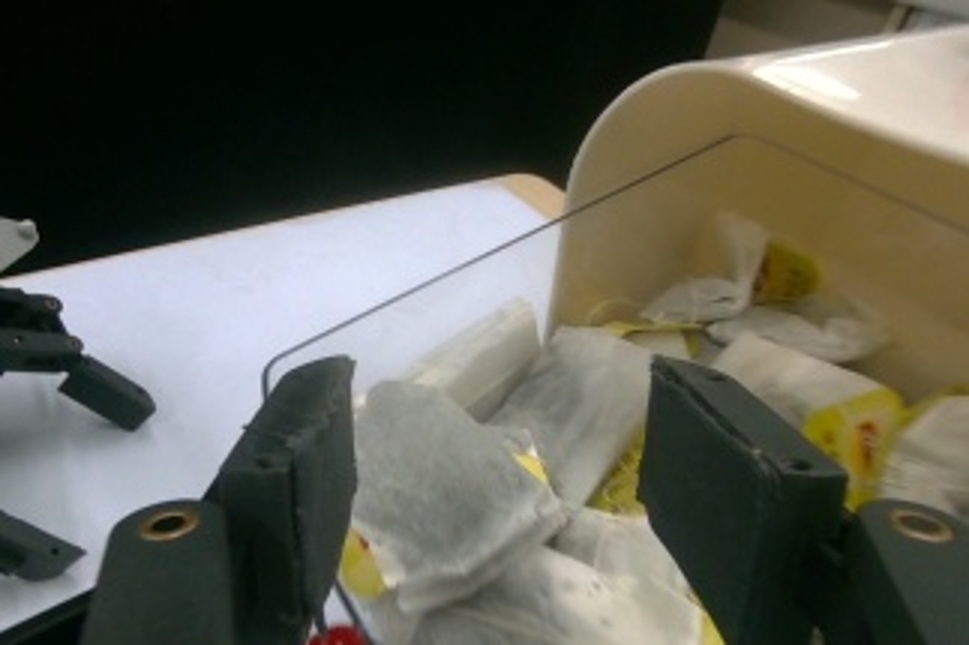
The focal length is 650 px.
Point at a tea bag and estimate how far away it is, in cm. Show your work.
Position in the image: (451, 508)
Edges: (366, 399), (494, 574)
Size in pixels = sqrt((494 - 366)**2 + (574 - 399)**2) = 217 px
True size ~ 4.8 cm
Distance from the camera = focal length * true size / size in pixels = 650 * 4.8 / 217 = 14.4 cm
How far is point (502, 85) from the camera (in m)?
1.020
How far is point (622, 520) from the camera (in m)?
0.148
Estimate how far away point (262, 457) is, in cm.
7.2
